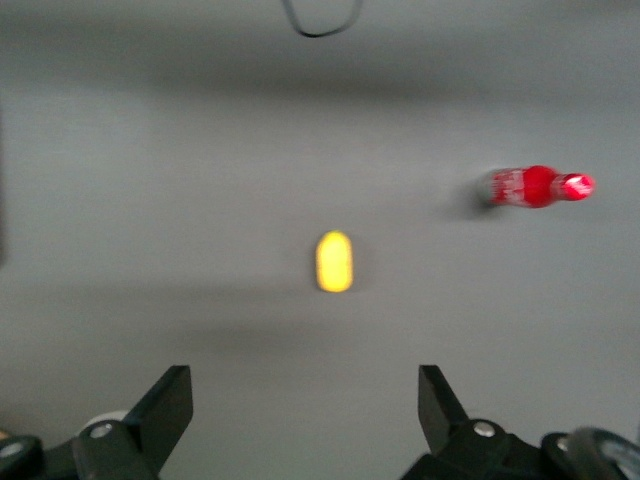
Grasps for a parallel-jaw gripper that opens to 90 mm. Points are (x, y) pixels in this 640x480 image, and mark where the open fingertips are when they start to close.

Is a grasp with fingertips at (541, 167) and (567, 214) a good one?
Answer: Yes

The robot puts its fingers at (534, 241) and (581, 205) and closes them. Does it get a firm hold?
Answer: No

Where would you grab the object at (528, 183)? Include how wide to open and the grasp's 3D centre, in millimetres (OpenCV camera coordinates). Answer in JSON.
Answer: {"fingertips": [[551, 218], [553, 156]], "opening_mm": 65, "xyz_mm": [243, -57, 408]}

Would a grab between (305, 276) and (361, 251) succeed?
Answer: Yes

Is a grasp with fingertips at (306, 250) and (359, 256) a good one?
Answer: Yes

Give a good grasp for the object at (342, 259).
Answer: [[311, 261], [354, 258]]

